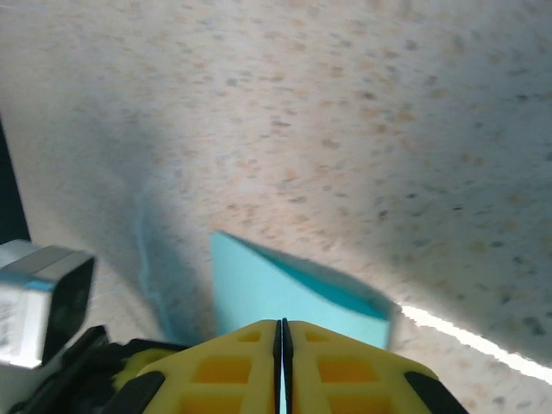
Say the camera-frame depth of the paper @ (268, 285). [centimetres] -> Approximately 14.3 centimetres.
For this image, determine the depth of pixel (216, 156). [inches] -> Roughly 5.9 inches.
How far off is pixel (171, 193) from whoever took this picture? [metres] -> I'd estimate 0.185 metres.
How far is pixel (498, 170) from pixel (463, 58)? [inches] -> Estimated: 1.1 inches.
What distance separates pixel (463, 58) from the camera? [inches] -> Close to 3.0 inches.
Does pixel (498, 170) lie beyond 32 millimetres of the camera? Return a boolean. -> true
